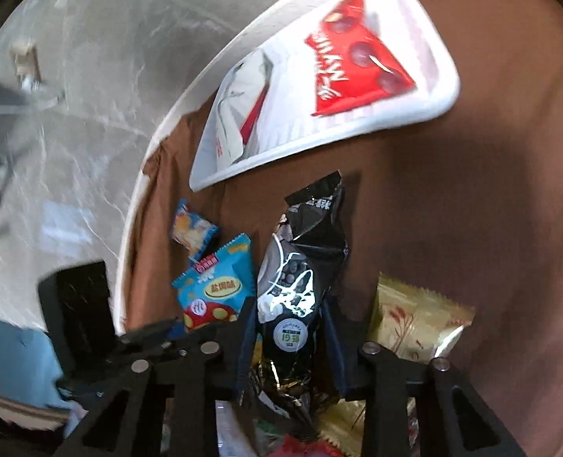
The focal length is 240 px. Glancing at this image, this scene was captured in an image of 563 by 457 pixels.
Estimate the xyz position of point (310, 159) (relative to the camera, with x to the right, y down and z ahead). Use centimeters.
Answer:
(2.3, -5.6, 18.5)

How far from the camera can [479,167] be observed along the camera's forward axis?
0.090 m

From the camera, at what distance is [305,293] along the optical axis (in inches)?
4.56

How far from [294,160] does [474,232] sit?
15.1 centimetres

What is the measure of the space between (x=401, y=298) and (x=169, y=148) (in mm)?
582

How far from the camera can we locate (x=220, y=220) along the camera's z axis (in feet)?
0.893

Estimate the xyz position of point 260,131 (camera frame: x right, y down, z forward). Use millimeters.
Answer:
(-24, -108, 249)

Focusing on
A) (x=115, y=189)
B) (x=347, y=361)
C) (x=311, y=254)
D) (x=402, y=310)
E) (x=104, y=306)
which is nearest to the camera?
(x=347, y=361)

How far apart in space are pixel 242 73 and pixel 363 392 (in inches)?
12.60

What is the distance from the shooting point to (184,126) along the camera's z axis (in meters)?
0.449

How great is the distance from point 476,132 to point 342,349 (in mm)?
134

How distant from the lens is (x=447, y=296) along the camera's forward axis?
96 millimetres

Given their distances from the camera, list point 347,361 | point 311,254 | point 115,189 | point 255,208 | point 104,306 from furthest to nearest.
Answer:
point 115,189 > point 255,208 > point 104,306 > point 311,254 > point 347,361

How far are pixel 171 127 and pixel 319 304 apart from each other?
574 mm

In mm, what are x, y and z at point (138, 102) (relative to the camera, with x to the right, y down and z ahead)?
(-336, -296, 418)

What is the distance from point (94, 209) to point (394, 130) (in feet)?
2.253

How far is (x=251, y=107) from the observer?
0.813 feet

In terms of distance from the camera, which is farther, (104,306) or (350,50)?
(104,306)

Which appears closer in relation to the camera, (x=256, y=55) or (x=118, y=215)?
(x=256, y=55)

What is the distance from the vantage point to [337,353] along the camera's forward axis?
0.247ft

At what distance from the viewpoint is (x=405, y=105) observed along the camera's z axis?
0.420 feet

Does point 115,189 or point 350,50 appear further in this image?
point 115,189

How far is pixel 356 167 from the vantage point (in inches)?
5.99
